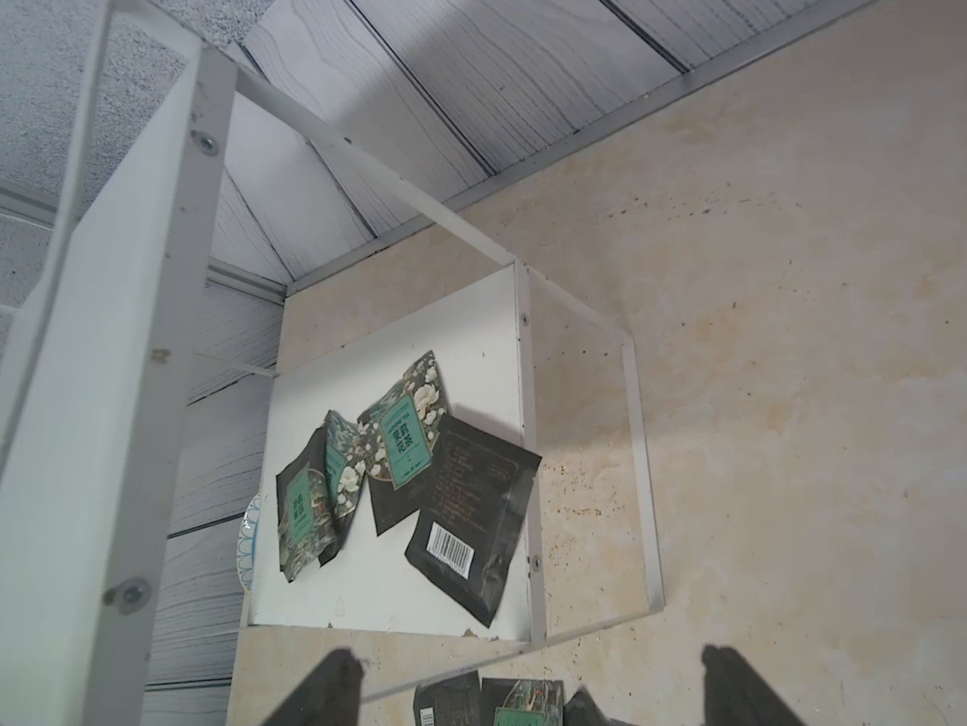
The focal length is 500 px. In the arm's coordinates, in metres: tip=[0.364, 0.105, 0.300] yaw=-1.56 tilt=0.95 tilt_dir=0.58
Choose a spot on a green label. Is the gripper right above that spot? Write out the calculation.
Green label: pixel (408, 453)
Spot straight below the gripper: (808, 576)
Error right in the picture ≈ -0.195 m
Error up in the picture ≈ 0.067 m
Picture right, in the arm's axes = (cos(yaw), sin(yaw)) = (cos(-1.56), sin(-1.56)) = (0.011, -1.000)
Picture up, in the arm's axes = (-sin(yaw), cos(yaw)) = (1.000, 0.011)
Move = error right × picture right + error up × picture up = -0.195 × (0.011, -1.000) + 0.067 × (1.000, 0.011) = (0.065, 0.196) m
Target = tip + move = (0.364, 0.105) + (0.065, 0.196) = (0.429, 0.301) m
Length of the move = √(0.065² + 0.196²) = 0.206 m
Lined up (within 0.02 m)? 0.206 ≥ 0.02, so no
